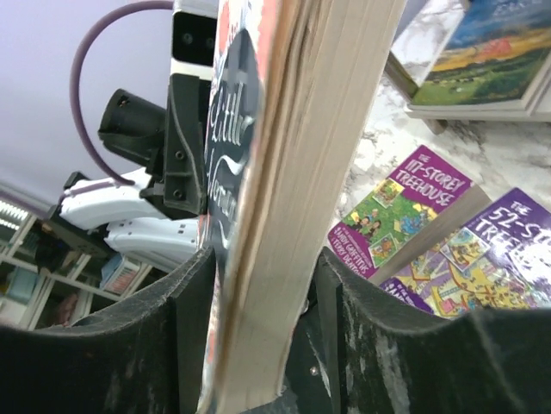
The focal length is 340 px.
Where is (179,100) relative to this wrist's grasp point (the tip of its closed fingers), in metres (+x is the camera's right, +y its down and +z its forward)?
(-0.066, -0.099, 0.097)

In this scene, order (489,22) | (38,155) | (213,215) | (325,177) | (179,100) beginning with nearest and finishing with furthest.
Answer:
(325,177)
(213,215)
(179,100)
(489,22)
(38,155)

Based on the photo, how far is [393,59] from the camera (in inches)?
16.76

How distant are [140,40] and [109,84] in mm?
102

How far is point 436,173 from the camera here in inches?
17.12

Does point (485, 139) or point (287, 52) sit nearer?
point (287, 52)

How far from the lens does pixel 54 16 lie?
1.865 feet

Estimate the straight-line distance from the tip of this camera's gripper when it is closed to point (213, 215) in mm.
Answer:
41

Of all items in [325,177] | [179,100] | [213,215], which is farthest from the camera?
[179,100]

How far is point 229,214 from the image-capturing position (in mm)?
132

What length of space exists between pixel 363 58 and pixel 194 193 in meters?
0.163

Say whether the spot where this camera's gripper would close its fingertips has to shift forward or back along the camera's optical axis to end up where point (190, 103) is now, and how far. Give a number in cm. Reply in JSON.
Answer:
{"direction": "forward", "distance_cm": 9.9}

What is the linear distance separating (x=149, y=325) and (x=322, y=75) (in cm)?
7.9

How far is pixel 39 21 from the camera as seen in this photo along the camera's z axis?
22.24 inches

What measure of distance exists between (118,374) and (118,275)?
261.2 cm

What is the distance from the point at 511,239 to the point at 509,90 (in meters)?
0.150

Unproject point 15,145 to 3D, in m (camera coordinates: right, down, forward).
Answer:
(-0.503, -0.122, 0.637)

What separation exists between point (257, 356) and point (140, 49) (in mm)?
658

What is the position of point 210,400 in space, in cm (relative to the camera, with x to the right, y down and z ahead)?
(-3.0, 8.6, 15.1)

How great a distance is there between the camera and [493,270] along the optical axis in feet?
1.094

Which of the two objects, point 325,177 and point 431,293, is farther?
point 431,293

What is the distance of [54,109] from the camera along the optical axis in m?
0.631

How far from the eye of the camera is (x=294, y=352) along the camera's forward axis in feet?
1.642

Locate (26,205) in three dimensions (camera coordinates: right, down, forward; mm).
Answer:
(-501, -8, 663)

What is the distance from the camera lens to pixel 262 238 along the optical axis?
0.380 feet

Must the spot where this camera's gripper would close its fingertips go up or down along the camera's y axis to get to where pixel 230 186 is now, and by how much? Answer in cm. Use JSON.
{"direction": "up", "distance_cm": 2.8}

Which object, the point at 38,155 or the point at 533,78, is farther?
the point at 38,155
